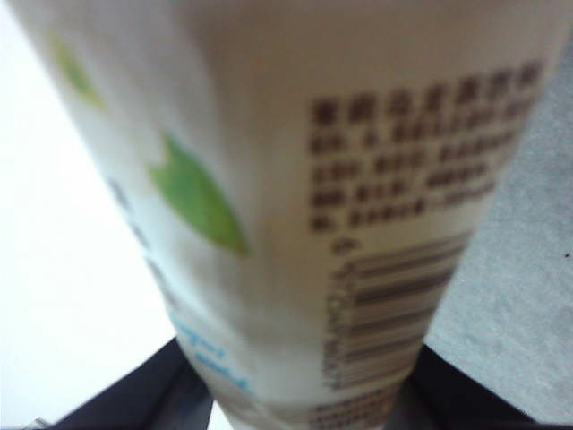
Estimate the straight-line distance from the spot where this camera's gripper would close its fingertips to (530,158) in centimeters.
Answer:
18.2

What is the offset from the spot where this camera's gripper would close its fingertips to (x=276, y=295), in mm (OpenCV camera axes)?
(-3, -18, -64)

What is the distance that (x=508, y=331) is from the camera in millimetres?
330

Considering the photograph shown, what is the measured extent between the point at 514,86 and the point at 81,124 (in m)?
0.05

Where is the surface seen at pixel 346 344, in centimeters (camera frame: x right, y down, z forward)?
(0.9, 2.1, 6.7)

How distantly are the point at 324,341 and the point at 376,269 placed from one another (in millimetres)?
16

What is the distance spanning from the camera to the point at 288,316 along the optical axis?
6.1 cm

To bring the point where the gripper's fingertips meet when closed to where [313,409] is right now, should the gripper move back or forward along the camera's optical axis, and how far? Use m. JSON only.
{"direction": "back", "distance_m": 0.046}

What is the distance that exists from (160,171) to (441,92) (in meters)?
0.03

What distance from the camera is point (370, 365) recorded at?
73 millimetres

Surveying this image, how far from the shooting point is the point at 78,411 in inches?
2.82

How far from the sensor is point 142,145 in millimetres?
49

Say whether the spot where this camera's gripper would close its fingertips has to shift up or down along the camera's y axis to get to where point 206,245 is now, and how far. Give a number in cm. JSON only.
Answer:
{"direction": "up", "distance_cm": 2.6}

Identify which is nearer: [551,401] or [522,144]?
[522,144]

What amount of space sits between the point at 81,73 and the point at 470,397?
7.8 centimetres

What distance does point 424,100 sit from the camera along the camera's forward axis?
0.04 meters

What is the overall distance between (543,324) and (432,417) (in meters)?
0.28

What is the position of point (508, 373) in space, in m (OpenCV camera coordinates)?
(0.190, 0.139, 0.359)

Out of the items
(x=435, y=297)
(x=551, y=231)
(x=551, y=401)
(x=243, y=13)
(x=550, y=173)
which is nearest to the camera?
(x=243, y=13)

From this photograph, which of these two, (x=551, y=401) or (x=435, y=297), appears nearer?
(x=435, y=297)

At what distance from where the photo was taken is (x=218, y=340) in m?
0.07

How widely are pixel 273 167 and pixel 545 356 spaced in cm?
34.3

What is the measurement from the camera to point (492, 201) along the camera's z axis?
0.27 m

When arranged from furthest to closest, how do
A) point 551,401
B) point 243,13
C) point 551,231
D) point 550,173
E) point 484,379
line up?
1. point 484,379
2. point 551,401
3. point 551,231
4. point 550,173
5. point 243,13

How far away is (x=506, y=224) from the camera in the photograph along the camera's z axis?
27.0cm

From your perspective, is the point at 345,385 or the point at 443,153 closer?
the point at 443,153

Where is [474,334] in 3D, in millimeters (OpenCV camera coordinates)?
(163, 108, 370)
